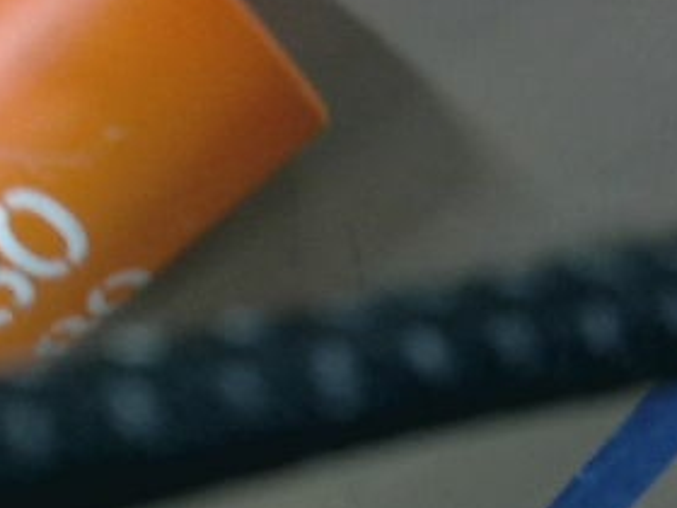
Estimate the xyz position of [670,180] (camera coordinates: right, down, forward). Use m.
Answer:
(0.049, -0.011, 0.167)

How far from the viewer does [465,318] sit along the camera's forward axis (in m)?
0.169

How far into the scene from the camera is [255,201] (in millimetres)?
168

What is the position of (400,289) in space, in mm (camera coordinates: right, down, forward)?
(9, 5, 169)

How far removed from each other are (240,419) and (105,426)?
0.020 meters

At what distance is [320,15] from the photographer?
0.545ft

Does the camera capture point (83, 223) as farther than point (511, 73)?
No

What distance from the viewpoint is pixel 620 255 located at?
168 millimetres

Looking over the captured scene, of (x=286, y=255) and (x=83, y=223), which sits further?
(x=286, y=255)

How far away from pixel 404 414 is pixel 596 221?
4.0 cm

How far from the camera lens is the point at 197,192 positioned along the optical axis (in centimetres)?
13.2

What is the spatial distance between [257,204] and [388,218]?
20 millimetres

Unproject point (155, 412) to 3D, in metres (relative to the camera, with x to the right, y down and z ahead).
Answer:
(-0.028, 0.024, 0.168)

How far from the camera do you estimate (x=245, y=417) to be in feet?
0.554

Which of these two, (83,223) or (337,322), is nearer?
(83,223)

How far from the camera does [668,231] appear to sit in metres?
0.168

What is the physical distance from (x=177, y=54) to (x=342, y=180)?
0.163ft

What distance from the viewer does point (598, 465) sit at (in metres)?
0.170

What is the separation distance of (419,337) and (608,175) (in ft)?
0.119

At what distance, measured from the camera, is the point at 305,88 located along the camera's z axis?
5.19 inches
